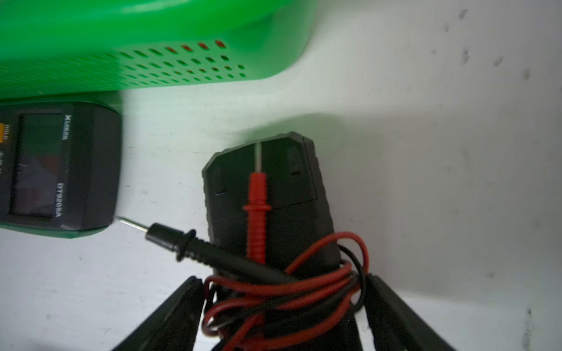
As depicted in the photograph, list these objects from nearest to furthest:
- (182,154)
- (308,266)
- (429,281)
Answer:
(308,266)
(429,281)
(182,154)

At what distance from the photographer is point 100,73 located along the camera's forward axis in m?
0.116

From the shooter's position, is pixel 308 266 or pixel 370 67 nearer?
pixel 308 266

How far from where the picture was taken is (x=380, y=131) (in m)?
0.123

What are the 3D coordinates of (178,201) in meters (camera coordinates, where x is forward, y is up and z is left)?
(0.140, -0.018, 0.074)

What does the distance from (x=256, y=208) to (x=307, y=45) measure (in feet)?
0.355

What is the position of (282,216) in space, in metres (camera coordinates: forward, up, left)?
(0.093, -0.019, 0.000)

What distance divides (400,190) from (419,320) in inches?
2.77

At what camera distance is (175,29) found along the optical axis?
6.9cm

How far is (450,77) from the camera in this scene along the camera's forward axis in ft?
0.392

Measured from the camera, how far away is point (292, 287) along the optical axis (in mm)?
78

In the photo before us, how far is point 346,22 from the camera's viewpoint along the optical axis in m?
0.130

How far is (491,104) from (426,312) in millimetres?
120

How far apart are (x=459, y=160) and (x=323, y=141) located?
0.263ft

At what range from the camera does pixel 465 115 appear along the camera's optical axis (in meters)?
0.117

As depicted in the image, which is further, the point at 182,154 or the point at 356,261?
the point at 182,154

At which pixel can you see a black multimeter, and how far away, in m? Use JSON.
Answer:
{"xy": [291, 189], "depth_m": 0.095}

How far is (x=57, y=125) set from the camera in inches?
5.10
